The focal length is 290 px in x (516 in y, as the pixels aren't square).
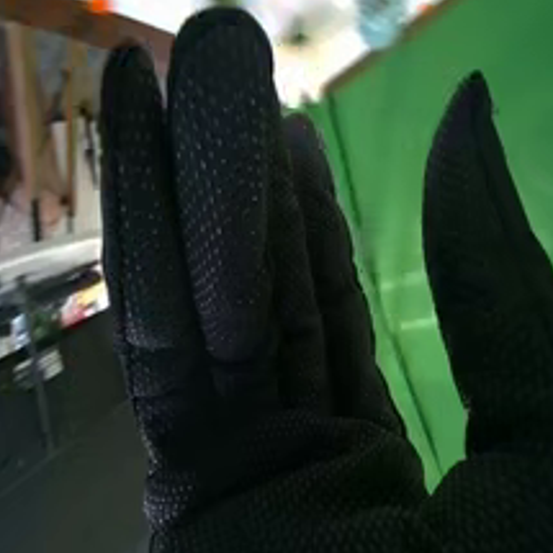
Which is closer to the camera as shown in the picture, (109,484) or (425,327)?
(109,484)

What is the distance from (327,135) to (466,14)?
1.939 ft

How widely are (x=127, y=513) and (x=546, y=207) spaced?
1.41 m

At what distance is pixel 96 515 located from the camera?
0.72 m

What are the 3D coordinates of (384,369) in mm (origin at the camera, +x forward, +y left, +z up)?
(1361, -509, -245)

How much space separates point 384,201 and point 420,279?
0.791 ft

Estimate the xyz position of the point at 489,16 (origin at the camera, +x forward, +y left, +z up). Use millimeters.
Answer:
(976, -735, 504)

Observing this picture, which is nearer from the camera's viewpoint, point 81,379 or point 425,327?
point 81,379

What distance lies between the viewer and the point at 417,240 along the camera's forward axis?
1.22 metres

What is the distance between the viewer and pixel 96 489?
2.372 ft

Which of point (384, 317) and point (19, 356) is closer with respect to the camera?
point (19, 356)

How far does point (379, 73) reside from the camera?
121.6 cm

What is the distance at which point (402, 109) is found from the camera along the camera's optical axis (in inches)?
46.54

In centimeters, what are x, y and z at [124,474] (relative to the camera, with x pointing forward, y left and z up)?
(77.7, 40.4, -29.7)

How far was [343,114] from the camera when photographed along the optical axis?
1333 mm

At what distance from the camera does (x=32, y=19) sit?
179 mm

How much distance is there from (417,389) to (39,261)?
1.36 metres

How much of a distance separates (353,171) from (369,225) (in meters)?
0.16

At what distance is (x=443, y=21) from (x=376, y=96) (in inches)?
10.97

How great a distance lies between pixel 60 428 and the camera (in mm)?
670

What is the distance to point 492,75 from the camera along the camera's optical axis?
3.261ft
